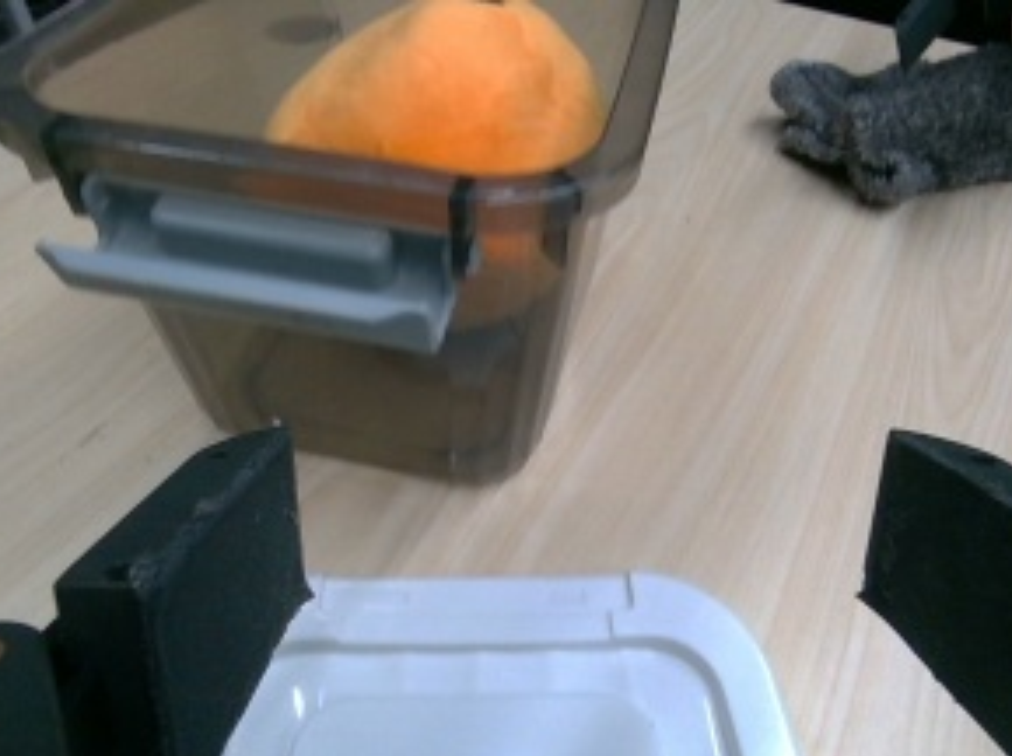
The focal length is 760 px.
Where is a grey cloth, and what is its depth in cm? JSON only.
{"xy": [947, 124], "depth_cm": 38.9}
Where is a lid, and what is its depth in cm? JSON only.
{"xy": [516, 708], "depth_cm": 20.2}
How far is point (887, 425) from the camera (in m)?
0.296
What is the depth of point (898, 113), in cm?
37.4
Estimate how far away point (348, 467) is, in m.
0.270
